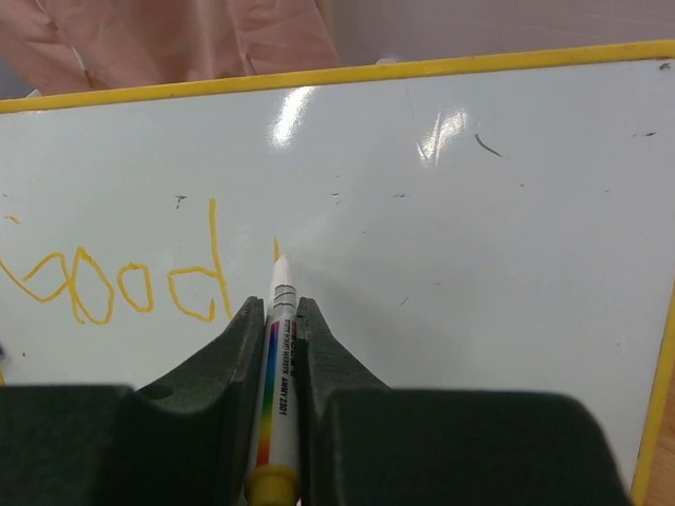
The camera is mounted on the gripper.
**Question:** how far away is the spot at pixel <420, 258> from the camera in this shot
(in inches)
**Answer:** about 7.8 in

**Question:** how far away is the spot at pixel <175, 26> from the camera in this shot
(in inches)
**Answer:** about 11.1 in

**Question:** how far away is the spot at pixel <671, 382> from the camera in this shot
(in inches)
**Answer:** about 13.2 in

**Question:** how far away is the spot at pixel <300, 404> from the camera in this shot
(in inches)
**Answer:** about 3.7 in

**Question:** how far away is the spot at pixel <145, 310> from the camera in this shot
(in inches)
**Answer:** about 8.7 in

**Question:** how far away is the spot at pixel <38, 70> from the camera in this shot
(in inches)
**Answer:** about 18.2 in

